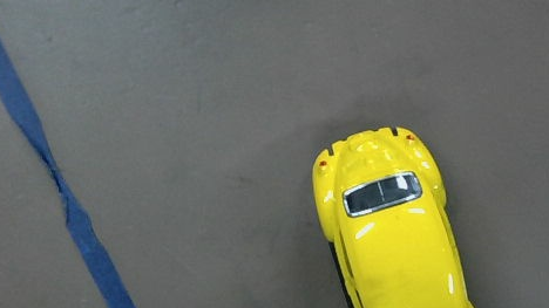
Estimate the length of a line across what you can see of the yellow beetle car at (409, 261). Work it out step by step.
Actual span ≈ 4.2 cm
Opposite edges: (341, 281), (456, 249)
Span in the image = √((456 - 341)² + (281 - 249)²) = 119 px
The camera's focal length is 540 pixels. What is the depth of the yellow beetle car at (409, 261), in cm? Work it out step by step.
Depth = focal length × actual span / span in the image = 540 × 4.2 / 119 = 19.1 cm
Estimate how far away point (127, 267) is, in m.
0.217
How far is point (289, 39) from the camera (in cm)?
20.6
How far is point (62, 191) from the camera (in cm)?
21.3
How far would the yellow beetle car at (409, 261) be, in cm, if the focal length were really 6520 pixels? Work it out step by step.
Depth = focal length × actual span / span in the image = 6520 × 4.2 / 119 = 230.1 cm
